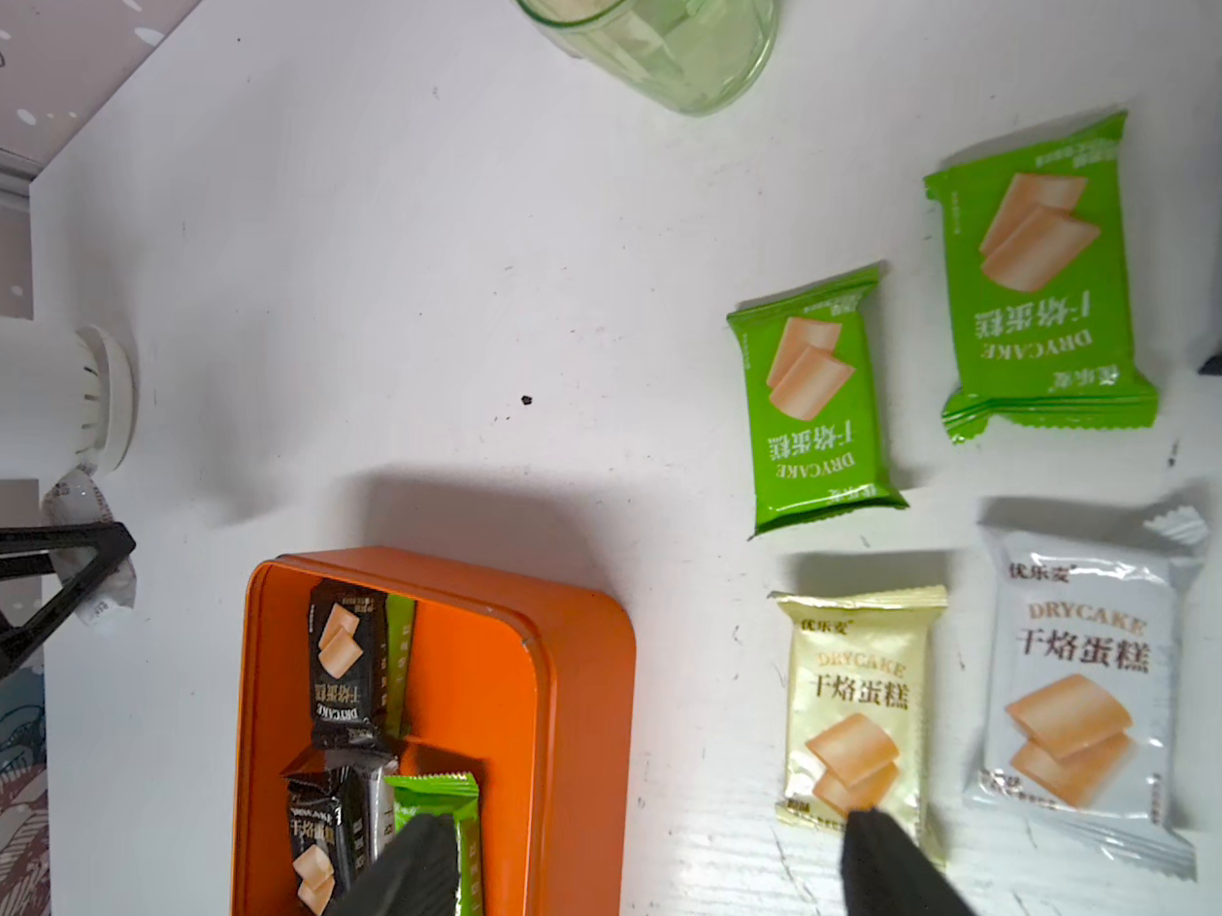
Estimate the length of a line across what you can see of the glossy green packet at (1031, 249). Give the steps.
Physical span ≈ 7.7 cm
Opposite edges: (1020, 148), (1052, 427)
Span in the image = √((1052 − 1020)² + (427 − 148)²) = 281 px
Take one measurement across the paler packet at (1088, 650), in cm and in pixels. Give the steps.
Physical span ≈ 7.7 cm
Opposite edges: (1081, 839), (1093, 539)
Span in the image = √((1093 − 1081)² + (839 − 539)²) = 300 px
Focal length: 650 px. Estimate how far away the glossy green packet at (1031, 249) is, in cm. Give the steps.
Distance from the camera = focal length × physical span / span in the image = 650 × 7.7 / 281 = 17.8 cm
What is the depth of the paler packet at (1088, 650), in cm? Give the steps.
Distance from the camera = focal length × physical span / span in the image = 650 × 7.7 / 300 = 16.7 cm
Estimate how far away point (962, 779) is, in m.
0.207
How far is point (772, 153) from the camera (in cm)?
24.3
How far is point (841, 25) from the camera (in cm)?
23.1
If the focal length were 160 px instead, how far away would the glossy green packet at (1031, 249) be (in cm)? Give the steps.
Distance from the camera = focal length × physical span / span in the image = 160 × 7.7 / 281 = 4.4 cm
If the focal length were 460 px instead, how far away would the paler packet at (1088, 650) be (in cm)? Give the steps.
Distance from the camera = focal length × physical span / span in the image = 460 × 7.7 / 300 = 11.8 cm
